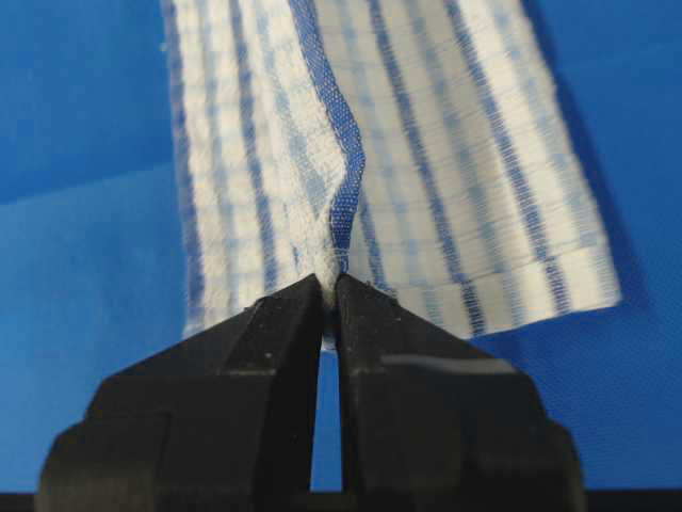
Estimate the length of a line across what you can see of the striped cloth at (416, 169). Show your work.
Real size ≈ 13.9 cm
Endpoints: (177, 169), (580, 169)
Size in pixels = 580 - 177 = 403 px
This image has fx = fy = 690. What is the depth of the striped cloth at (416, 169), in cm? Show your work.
Distance = focal length × real size / size in pixels = 690 × 13.9 / 403 = 23.8 cm
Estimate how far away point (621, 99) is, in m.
0.221
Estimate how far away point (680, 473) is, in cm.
18.8
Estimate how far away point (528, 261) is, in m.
0.214
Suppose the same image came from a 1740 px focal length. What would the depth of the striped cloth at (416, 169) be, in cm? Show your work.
Distance = focal length × real size / size in pixels = 1740 × 13.9 / 403 = 60.0 cm
